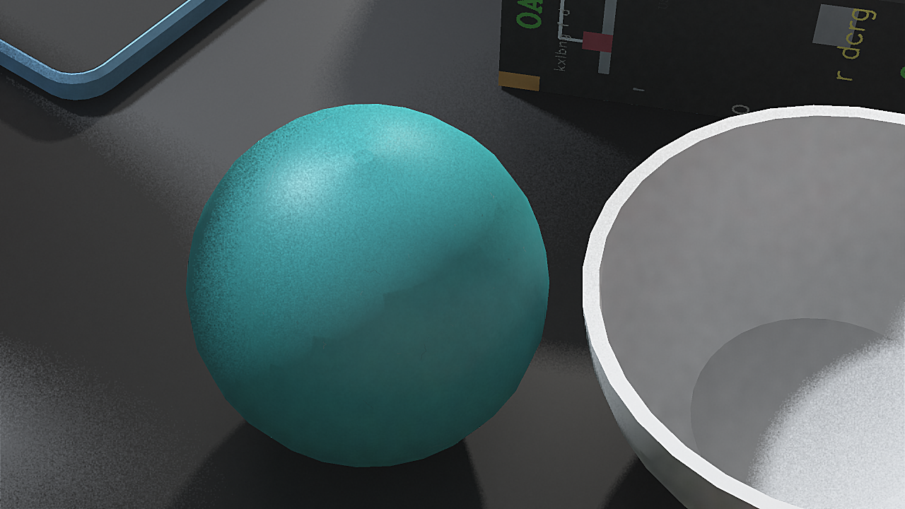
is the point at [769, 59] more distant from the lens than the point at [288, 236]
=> Yes
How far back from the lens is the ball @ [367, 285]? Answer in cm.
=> 27.3
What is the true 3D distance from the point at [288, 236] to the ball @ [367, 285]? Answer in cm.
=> 1.6
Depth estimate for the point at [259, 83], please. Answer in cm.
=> 39.3
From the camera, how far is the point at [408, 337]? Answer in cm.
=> 27.5
